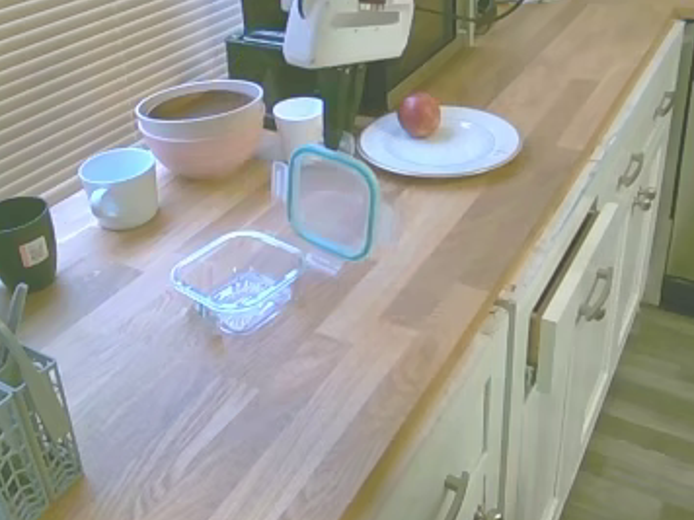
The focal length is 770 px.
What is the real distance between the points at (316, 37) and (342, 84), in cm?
9.0
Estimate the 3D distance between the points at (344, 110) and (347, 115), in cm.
1.3
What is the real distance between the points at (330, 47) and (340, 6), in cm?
4.1
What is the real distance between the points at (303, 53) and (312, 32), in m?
0.02
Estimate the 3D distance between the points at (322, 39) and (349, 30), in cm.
4.8
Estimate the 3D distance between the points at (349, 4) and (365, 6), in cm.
3.1
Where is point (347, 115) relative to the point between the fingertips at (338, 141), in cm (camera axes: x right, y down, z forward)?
1.1, -2.7, -1.8
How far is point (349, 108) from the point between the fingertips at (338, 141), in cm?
4.1
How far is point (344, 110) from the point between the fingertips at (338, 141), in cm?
4.4
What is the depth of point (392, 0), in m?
0.82
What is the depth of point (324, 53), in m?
0.76
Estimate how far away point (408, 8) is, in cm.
86.7
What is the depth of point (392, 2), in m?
0.83
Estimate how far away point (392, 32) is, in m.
0.86
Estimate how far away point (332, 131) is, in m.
0.85
